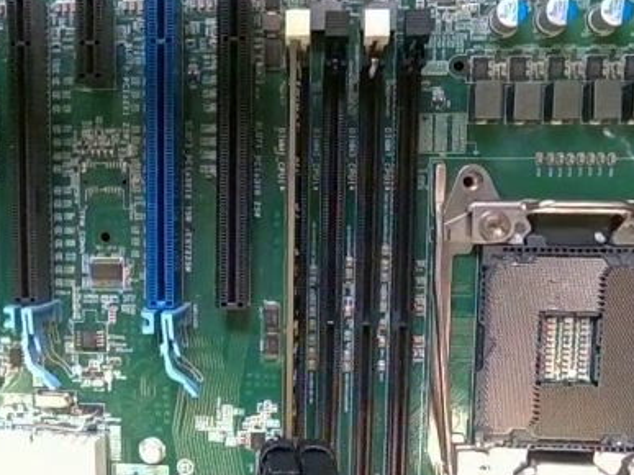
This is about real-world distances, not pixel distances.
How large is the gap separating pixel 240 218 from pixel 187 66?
0.155ft

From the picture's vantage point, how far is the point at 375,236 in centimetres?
18.8

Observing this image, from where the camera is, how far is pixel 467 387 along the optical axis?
19.0 cm

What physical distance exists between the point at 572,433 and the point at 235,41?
0.481 ft

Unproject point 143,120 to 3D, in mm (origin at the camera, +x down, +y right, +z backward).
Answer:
(-35, -51, -188)

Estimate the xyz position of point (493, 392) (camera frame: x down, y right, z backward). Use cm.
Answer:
(4.5, 5.1, -19.0)

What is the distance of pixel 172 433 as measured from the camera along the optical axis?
0.19 metres

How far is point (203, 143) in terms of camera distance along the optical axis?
0.619ft

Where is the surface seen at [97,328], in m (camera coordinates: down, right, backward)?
(0.028, -0.067, -0.190)

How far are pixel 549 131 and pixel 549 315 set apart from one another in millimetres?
52

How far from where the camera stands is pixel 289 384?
0.622 feet

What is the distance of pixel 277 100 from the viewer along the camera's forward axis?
0.19 m

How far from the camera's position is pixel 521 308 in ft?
0.62

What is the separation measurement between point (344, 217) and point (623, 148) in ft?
0.26

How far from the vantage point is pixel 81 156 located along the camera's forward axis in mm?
189

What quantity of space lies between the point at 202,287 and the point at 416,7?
0.330ft

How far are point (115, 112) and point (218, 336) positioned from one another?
7.4 centimetres

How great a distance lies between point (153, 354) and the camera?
0.625 feet
